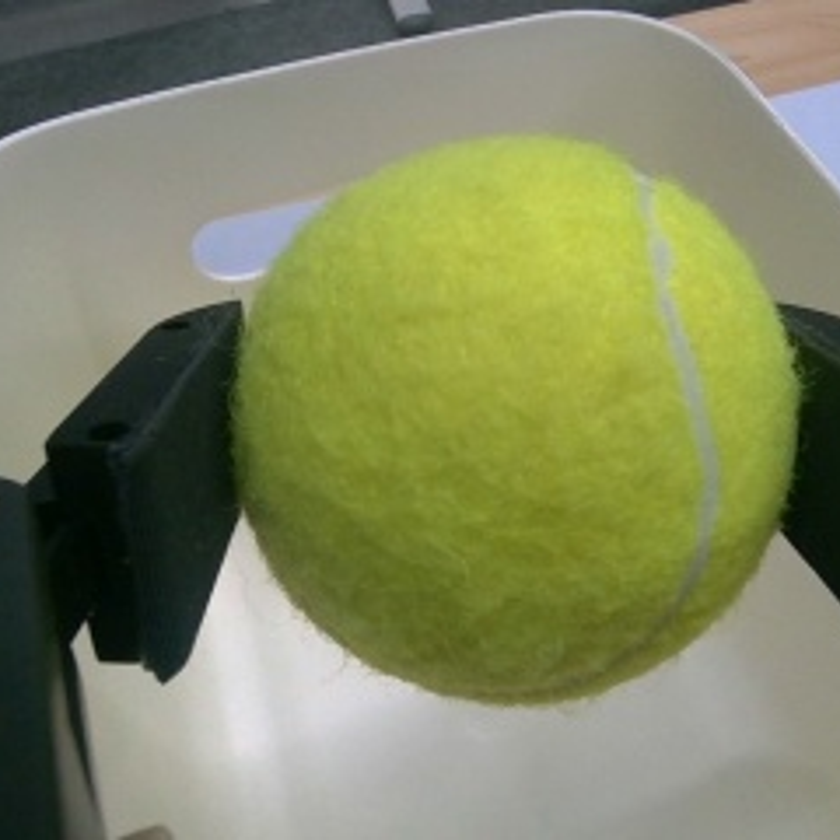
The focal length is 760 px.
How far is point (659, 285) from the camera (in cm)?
7.9
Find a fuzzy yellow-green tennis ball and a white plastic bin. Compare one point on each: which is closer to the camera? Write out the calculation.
Fuzzy yellow-green tennis ball: pixel (516, 390), depth ≈ 7.7 cm
White plastic bin: pixel (789, 736), depth ≈ 22.8 cm
Comparison: 7.7 < 22.8
Closer: fuzzy yellow-green tennis ball
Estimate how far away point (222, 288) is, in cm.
21.2
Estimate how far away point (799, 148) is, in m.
0.156
